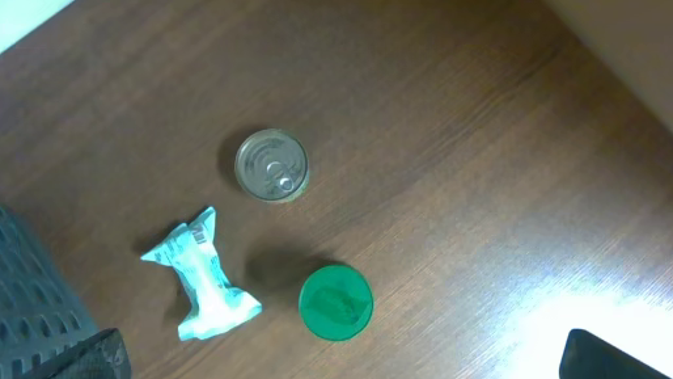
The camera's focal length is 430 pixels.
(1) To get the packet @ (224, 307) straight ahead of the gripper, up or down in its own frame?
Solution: down
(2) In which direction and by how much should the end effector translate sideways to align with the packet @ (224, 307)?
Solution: 12.1 centimetres to the left
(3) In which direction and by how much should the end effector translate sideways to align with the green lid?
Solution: 1.2 centimetres to the left
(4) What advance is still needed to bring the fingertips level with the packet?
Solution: 25.7 centimetres
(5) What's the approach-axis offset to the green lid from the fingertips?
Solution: 22.7 centimetres
